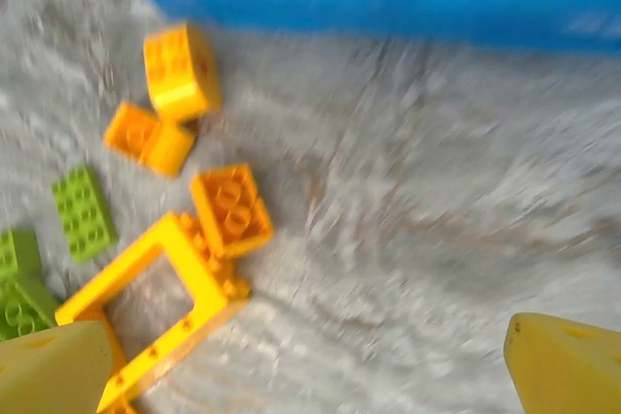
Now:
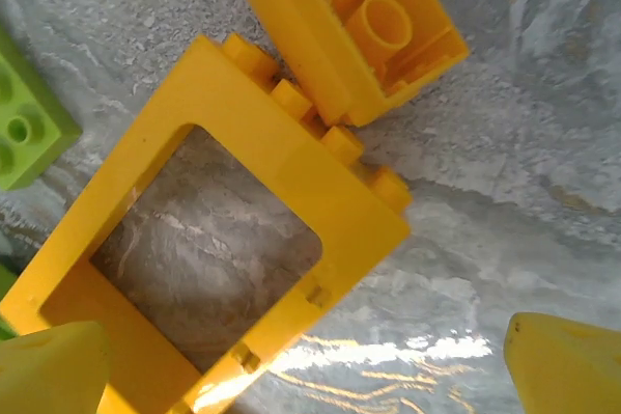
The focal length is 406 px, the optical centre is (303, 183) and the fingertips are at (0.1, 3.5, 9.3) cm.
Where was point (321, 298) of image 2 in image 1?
[187, 326]
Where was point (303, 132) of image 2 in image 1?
[196, 256]
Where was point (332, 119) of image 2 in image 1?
[212, 254]
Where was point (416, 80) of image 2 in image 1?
[241, 244]
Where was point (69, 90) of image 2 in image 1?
[120, 220]
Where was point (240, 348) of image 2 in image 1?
[149, 347]
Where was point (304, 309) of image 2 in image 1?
[180, 332]
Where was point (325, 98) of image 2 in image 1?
[210, 245]
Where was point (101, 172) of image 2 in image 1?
[119, 258]
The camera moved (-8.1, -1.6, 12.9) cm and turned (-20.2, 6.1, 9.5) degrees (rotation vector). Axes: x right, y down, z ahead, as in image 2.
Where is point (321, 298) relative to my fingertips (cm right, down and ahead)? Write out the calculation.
Match in image 1: (187, 326)
Lens distortion: small
Without the rotation = (187, 326) rotated by (20.2, -6.1, -9.5) degrees = (161, 200)
Shift in x = 161 - 321 = -160 px
Pixels from centre = 161 - 303 = -142 px
Depth = (focal length * move right - pixels from centre * move ahead) / shift = (406 * (-8.1) - (-142) * 12.9) / (-160) = (-3288.6 - (-1831.8)) / (-160) = -1456.8 / (-160) = 9.1 cm
Right of the camera = (x - centre x) * depth / focal length = (321 - 303) * 9.1 / 406 = 0.4 cm
Down from the camera = (y - centre y) * depth / focal length = (298 - 183) * 9.1 / 406 = 2.6 cm
From the fingertips = (right, down, depth) - fingertips = (0.4, 2.6, 9.1) - (0.1, 3.5, 9.3) = (0.3, -0.9, -0.2) cm
Between the fingers? yes
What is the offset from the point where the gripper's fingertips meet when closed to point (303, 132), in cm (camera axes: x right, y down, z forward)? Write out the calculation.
Match in image 1: (196, 256)
Lens distortion: small
Without the rotation = (196, 256) rotated by (20.2, -6.1, -9.5) degrees = (151, 133)
Shift in x = 151 - 303 = -152 px
Pixels from centre = 151 - 303 = -152 px
Depth = (focal length * move right - pixels from centre * move ahead) / shift = (406 * (-8.1) - (-152) * 12.9) / (-152) = (-3288.6 - (-1960.8)) / (-152) = -1327.8 / (-152) = 8.7 cm
Right of the camera = (x - centre x) * depth / focal length = (303 - 303) * 8.7 / 406 = 0.0 cm
Down from the camera = (y - centre y) * depth / focal length = (132 - 183) * 8.7 / 406 = -1.1 cm
From the fingertips = (right, down, depth) - fingertips = (0.0, -1.1, 8.7) - (0.1, 3.5, 9.3) = (-0.1, -4.6, -0.6) cm
Between the fingers? no
